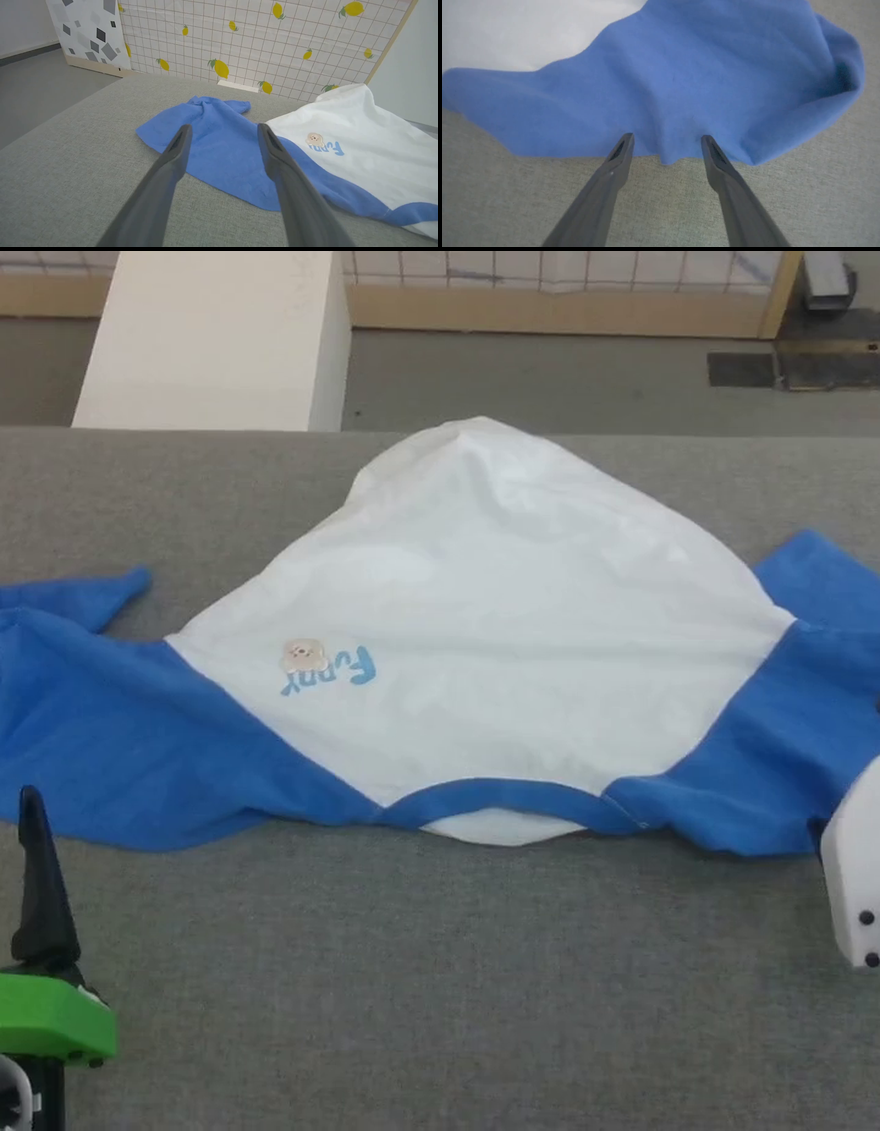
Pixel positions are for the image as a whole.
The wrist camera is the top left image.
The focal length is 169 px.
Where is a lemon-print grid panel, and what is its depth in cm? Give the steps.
Position in the image: (274, 44)
Opposite edges: (130, 51), (383, 51)
Size in pixels = 383 − 130 = 253 px
Real size ≈ 125.3 cm
Distance from the camera = focal length × real size ÷ size in pixels = 169 × 125.3 ÷ 253 = 83.7 cm
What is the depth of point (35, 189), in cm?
16.8
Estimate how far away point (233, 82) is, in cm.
92.7
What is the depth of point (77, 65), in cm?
117.3
